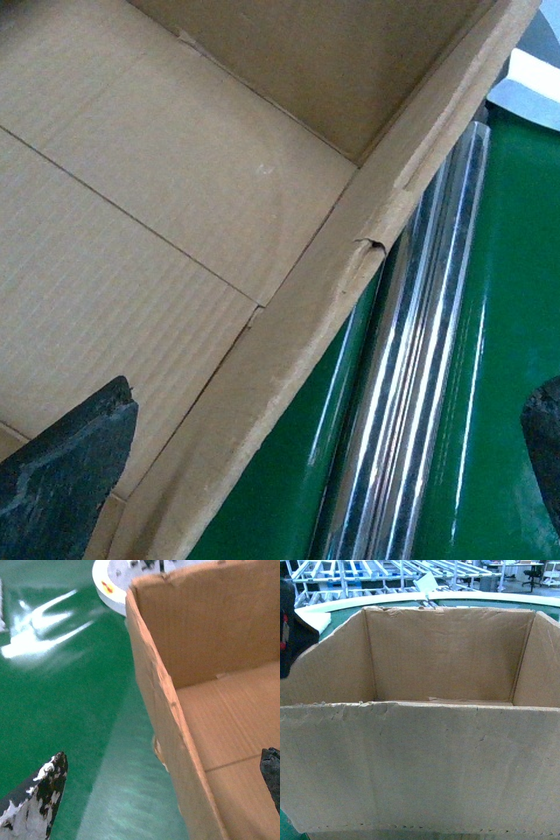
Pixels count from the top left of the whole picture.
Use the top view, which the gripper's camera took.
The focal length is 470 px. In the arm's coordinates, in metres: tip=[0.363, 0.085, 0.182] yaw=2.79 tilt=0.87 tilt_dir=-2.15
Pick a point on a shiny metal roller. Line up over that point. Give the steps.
Shiny metal roller: at (419, 351)
Going straight down, the gripper lands at: (293, 404)
Gap right in the image: about 0.159 m
Gap up in the image: about 0.059 m
Image right, in the arm's axes = (cos(yaw), sin(yaw)) = (cos(2.79), sin(2.79)) = (-0.939, 0.344)
Image up, in the arm's axes = (-sin(yaw), cos(yaw)) = (-0.344, -0.939)
Move = gap right * image right + gap up * image up = 0.159 * (-0.939, 0.344) + 0.059 * (-0.344, -0.939) = (-0.170, -0.001) m
New position = tip + move = (0.363, 0.085) + (-0.170, -0.001) = (0.193, 0.084) m
Length of the move = sqrt((-0.170)^2 + (-0.001)^2) = 0.170 m
Already lined up (within 0.02 m)? 0.170 >= 0.02, so no
